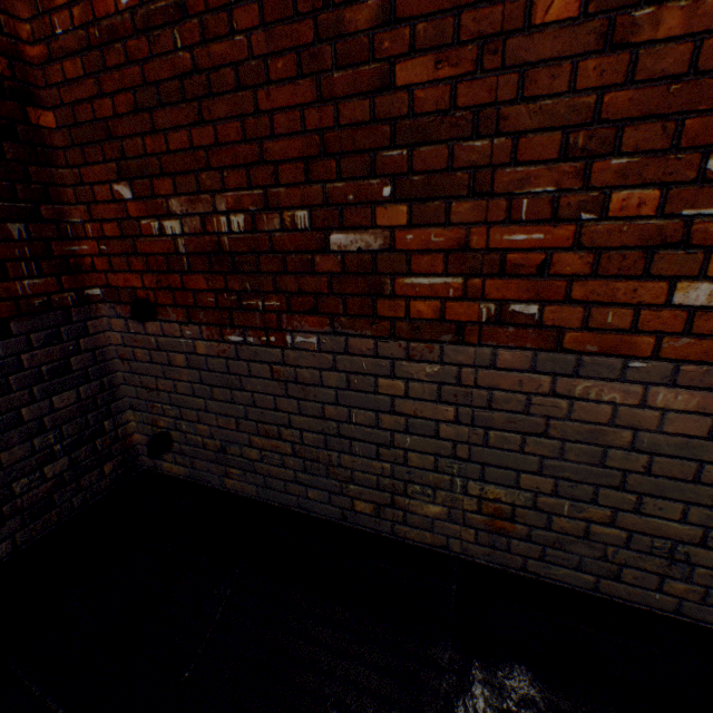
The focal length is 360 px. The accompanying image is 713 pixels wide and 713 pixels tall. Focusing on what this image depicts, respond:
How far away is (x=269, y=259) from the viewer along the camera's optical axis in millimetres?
1795

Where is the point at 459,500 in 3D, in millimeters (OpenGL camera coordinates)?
(530, -742, -1833)

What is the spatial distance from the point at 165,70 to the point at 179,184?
1.59 feet

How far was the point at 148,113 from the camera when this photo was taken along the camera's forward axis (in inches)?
70.2

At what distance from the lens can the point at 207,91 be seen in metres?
1.64

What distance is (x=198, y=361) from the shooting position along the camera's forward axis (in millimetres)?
2205

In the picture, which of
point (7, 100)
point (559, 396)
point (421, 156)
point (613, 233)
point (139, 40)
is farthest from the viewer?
point (7, 100)

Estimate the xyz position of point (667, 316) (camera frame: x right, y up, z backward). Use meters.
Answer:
(1.11, 0.14, -1.27)

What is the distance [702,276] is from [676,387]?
0.40m

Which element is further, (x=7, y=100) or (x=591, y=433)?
(x=7, y=100)

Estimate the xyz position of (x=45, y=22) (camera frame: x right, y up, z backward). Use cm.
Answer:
(-161, 172, -184)

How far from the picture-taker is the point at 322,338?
1826mm

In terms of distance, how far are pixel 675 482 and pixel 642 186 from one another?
1151mm

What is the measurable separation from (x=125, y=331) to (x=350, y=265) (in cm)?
169

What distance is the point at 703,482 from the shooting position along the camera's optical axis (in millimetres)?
1397

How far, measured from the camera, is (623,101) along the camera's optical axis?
114 centimetres

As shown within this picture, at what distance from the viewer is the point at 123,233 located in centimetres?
210

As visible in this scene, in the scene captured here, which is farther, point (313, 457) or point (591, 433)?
point (313, 457)

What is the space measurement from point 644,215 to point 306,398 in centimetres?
164

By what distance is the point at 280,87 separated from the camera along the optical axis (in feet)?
4.96

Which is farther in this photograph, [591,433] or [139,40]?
[139,40]

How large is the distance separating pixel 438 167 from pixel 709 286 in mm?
1022

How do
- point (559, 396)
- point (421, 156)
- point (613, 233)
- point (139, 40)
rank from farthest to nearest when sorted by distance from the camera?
point (139, 40) > point (559, 396) > point (421, 156) > point (613, 233)
